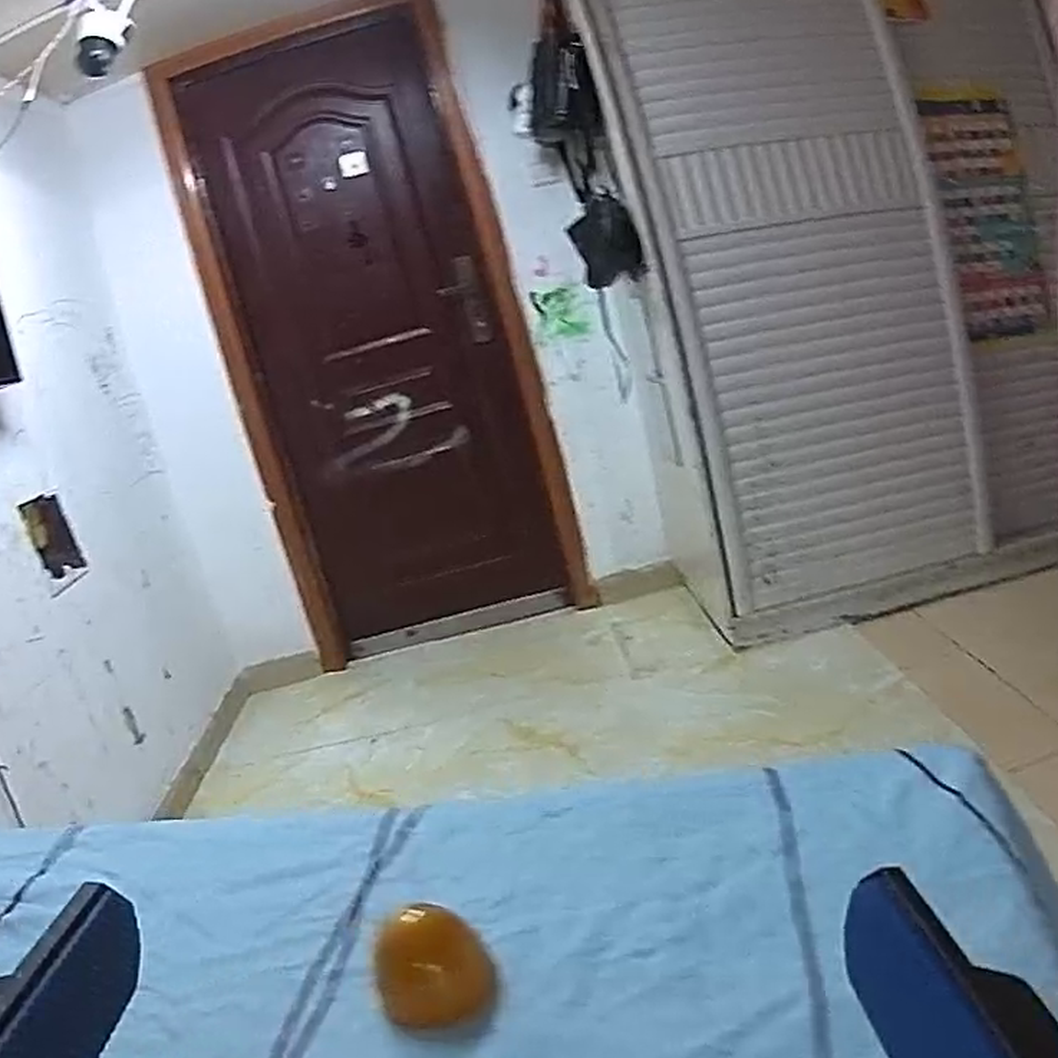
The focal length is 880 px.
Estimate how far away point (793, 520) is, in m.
2.082
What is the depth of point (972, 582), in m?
2.119
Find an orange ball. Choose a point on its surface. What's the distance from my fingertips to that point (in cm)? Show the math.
Where the fingertips would meet: pixel (493, 888), depth ≈ 12.9 cm
Orange ball: pixel (437, 976), depth ≈ 26.6 cm
Forward = object depth - fingertip depth = 26.6 - 12.9 = 13.7 cm
Right of the fingertips ≈ -1.7 cm
Down from the fingertips ≈ 6.8 cm
Straight-line distance = √(forward² + right² + down²) = √(13.7² + (-1.7)² + 6.8²) = 15.4 cm
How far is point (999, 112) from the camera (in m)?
1.729
